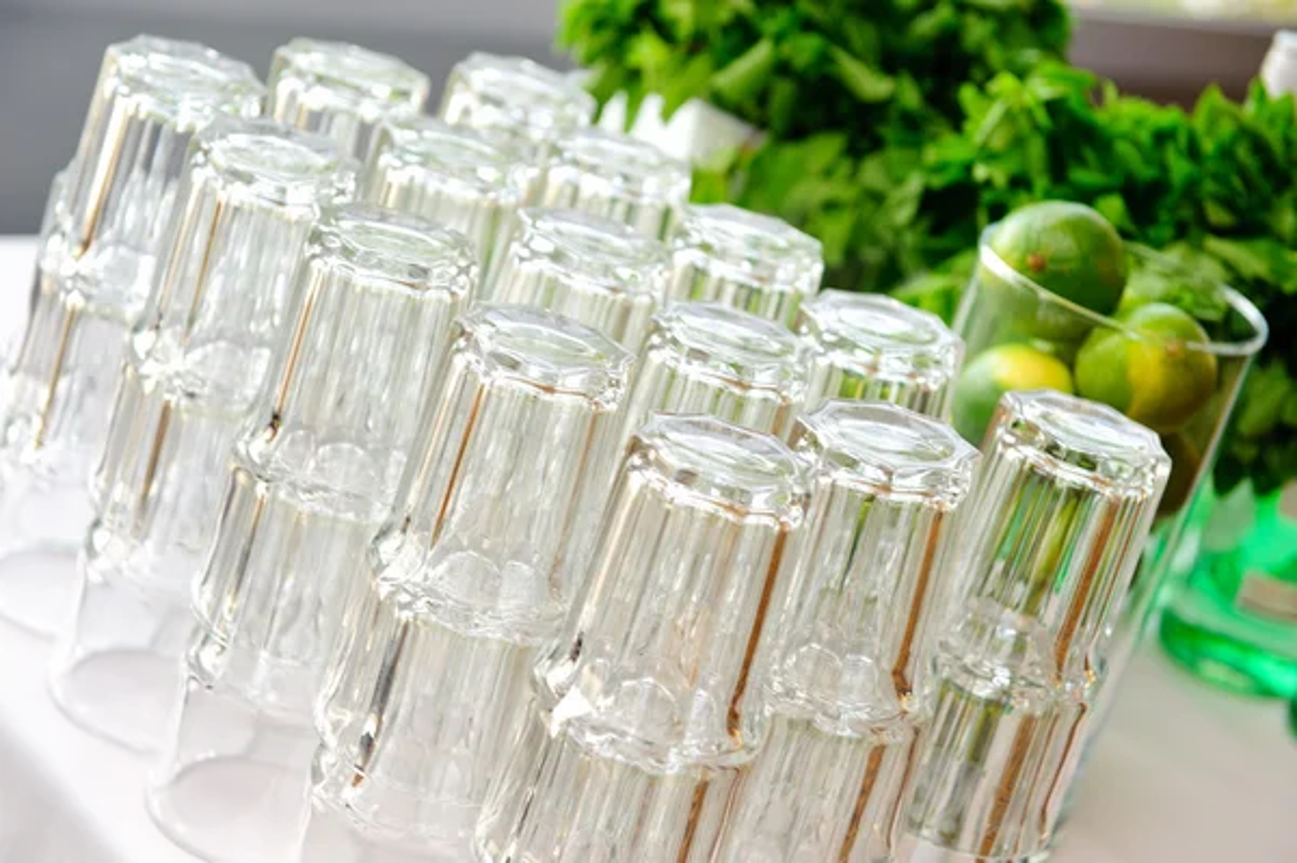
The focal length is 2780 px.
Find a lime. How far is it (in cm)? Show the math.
Pixel: (1148, 366)
Edge pixels: (1077, 357), (1215, 377)
Apparent size = sqrt((1215 - 1077)^2 + (377 - 357)^2) = 139 px
True size ≈ 5.2 cm
Depth = focal length * true size / apparent size = 2780 * 5.2 / 139 = 104.0 cm
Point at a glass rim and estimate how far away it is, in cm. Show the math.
Pixel: (1114, 323)
Edge pixels: (978, 260), (1267, 334)
Apparent size = sqrt((1267 - 978)^2 + (334 - 260)^2) = 298 px
True size ≈ 11.9 cm
Depth = focal length * true size / apparent size = 2780 * 11.9 / 298 = 111.0 cm
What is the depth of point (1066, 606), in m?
0.882
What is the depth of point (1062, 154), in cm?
122.7
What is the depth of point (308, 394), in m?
0.846
